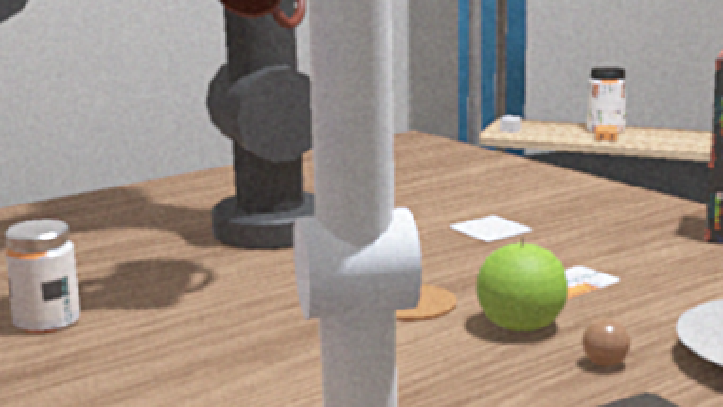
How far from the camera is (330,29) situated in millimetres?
618

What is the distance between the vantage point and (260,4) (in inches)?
40.43

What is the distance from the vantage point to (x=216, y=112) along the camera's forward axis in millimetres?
1271

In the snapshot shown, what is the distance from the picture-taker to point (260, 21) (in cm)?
120.7

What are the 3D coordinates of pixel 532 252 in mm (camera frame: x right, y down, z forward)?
(152, 44, 993)

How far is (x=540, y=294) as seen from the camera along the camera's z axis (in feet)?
3.20

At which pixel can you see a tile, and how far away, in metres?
(491,230), 1.298 metres

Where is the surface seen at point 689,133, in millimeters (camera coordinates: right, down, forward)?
(584, -124, 1992)

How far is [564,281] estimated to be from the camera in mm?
993

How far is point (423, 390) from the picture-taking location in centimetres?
90.1

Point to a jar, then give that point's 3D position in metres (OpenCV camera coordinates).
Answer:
(42,277), at (-0.290, 0.067, 1.015)

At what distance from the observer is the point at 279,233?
1246mm
